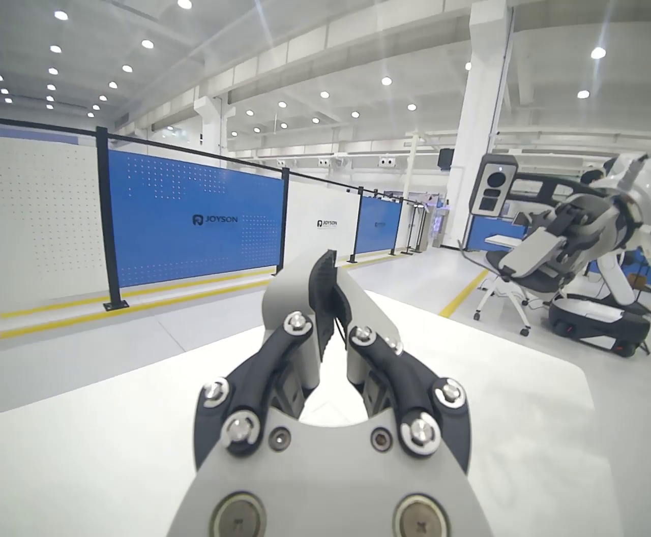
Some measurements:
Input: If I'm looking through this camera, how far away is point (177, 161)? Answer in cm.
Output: 170.1 centimetres
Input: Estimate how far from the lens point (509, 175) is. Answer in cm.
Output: 24.7 centimetres
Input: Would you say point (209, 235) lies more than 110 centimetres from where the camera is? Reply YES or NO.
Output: YES
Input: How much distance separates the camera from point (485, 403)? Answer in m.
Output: 0.373 metres
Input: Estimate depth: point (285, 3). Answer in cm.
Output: 311.5 centimetres
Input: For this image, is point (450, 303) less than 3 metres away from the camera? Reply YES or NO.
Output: YES
